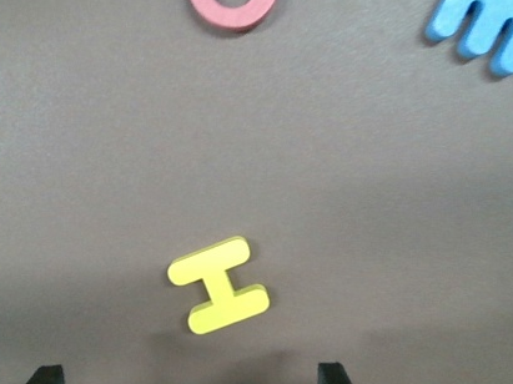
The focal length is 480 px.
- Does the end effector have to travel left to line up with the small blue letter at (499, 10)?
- No.
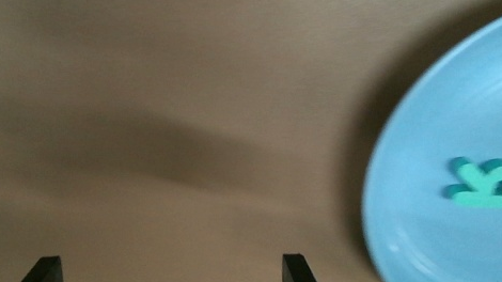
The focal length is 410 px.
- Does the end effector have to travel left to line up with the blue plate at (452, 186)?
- No.
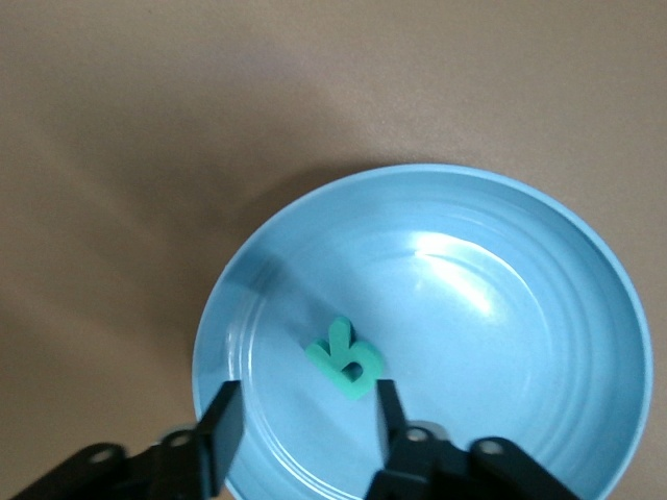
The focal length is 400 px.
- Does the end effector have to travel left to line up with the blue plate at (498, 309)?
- No.
